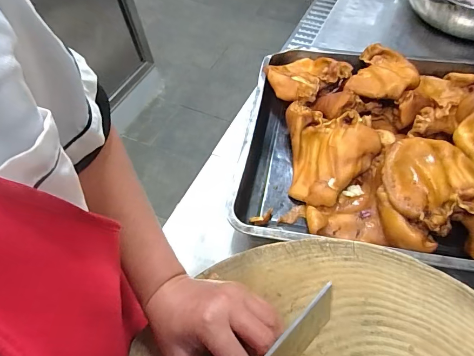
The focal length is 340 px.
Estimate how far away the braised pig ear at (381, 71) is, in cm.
56.6
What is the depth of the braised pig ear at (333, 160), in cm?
52.3
